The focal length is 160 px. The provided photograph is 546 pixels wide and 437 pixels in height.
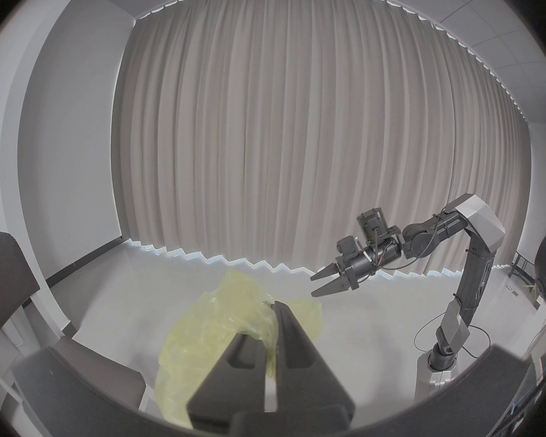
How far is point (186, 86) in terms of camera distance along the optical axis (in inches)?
39.51

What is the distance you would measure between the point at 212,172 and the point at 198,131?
0.351 metres

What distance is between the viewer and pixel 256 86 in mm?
1000

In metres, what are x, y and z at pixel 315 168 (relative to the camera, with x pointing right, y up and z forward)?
(0.308, 0.363, 1.138)

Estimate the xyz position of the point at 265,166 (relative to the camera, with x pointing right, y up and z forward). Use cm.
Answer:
(-5.7, 39.7, 120.9)

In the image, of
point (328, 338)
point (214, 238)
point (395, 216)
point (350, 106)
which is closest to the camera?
point (328, 338)

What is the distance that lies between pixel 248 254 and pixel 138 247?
4.392ft

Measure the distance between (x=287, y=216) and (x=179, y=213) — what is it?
3.142 feet

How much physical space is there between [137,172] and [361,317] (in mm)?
2244

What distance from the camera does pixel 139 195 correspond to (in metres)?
1.303

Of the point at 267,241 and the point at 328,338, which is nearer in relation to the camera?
the point at 328,338

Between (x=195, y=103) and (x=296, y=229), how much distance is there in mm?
1337

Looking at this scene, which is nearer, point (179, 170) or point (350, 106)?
point (350, 106)

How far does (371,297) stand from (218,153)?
5.469 ft

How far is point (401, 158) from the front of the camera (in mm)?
965

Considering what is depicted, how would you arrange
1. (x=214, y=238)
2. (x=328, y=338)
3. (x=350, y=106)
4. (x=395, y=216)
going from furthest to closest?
(x=214, y=238) > (x=395, y=216) > (x=350, y=106) > (x=328, y=338)

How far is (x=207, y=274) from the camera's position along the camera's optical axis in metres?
1.283

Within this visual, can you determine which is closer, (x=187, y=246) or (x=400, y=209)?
(x=400, y=209)

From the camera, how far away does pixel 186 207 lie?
1.340 m

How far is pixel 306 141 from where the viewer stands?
1085 millimetres

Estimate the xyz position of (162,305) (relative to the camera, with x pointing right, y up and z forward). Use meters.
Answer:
(-0.752, -0.594, 0.880)

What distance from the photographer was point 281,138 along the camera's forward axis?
3.602 feet

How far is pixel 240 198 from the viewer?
4.302 ft
